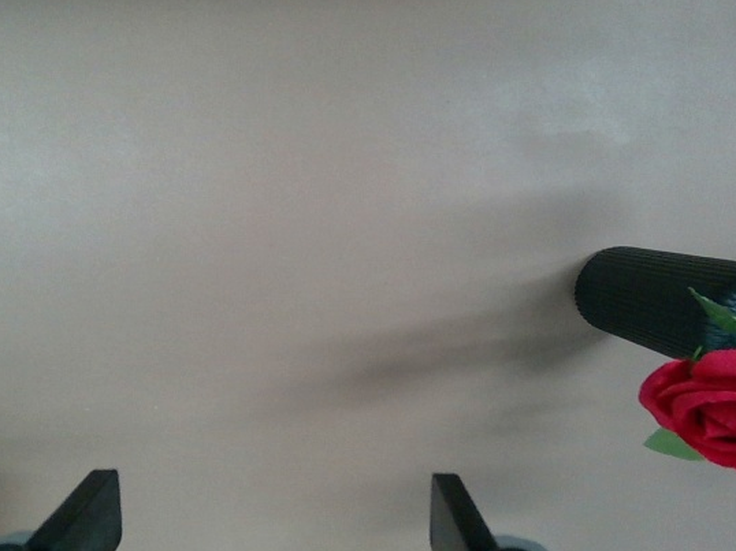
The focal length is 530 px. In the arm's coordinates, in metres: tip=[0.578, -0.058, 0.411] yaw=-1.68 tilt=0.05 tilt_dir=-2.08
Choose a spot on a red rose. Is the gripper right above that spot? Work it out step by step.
Red rose: at (699, 399)
Spot straight below the gripper: (285, 296)
Offset right in the picture ≈ 0.197 m
Offset up in the picture ≈ -0.006 m
Picture right, in the arm's axes = (cos(yaw), sin(yaw)) = (cos(-1.68), sin(-1.68)) = (-0.109, -0.994)
Picture up, in the arm's axes = (-sin(yaw), cos(yaw)) = (0.994, -0.109)
Move = offset right × picture right + offset up × picture up = 0.197 × (-0.109, -0.994) + (-0.006) × (0.994, -0.109) = (-0.027, -0.195) m
Goal = tip + move = (0.578, -0.058) + (-0.027, -0.195) = (0.551, -0.253) m
Length of the move = √((-0.027)² + (-0.195)²) = 0.197 m
Lined up (within 0.02 m)? 0.197 ≥ 0.02, so no
